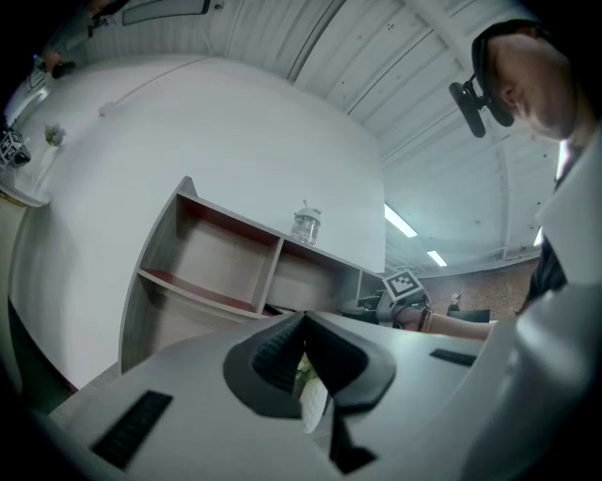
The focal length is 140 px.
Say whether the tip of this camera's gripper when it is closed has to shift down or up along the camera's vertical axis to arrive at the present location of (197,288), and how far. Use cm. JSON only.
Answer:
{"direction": "down", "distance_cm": 7.7}

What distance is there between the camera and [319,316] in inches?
3.78

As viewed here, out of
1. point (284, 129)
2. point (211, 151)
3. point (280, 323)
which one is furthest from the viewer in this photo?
point (284, 129)

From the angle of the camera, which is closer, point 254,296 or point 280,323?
point 280,323

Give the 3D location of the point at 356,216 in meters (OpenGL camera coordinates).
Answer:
(0.297, 0.136, -0.754)

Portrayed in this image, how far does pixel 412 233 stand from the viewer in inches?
80.38

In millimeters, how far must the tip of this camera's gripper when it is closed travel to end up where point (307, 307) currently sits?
441

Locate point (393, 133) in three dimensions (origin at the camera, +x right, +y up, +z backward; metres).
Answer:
(1.046, 1.233, -1.231)

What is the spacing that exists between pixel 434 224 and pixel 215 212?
347.6cm

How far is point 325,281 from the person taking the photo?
566mm

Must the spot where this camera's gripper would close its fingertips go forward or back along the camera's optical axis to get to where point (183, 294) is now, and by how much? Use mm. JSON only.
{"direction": "forward", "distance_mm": 132}

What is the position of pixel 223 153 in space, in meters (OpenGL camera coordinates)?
(-0.334, 0.370, -0.499)

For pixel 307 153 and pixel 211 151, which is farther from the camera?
pixel 307 153

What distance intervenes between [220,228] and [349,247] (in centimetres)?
56.2

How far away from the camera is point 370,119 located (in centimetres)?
119.0

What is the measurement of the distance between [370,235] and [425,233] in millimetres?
2976

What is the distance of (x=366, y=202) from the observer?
2.750 ft

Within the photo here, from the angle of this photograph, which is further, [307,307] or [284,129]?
[284,129]

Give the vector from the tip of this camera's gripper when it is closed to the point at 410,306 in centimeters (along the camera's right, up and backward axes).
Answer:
(20.0, -7.4, -11.0)

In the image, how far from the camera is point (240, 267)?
1.435 ft

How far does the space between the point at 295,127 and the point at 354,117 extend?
1020mm

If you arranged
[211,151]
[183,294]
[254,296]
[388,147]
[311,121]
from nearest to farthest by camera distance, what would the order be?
[183,294] → [254,296] → [211,151] → [311,121] → [388,147]

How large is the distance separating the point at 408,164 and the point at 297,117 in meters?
1.623

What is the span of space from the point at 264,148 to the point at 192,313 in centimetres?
72.5

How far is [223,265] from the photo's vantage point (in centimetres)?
41.5

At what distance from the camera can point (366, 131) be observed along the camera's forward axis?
1263mm

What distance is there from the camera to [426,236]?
2657 mm
